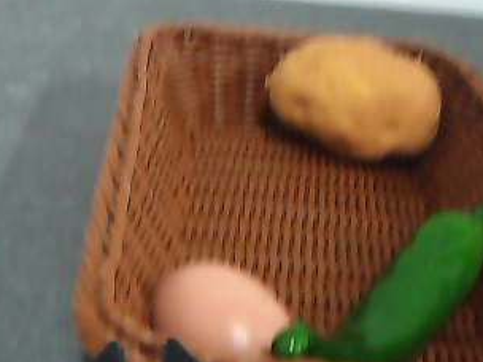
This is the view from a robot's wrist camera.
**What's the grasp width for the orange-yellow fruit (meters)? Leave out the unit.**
0.092

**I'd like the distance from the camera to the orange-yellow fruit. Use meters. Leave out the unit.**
0.377

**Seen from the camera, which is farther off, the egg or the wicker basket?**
wicker basket

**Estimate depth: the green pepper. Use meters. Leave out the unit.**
0.273

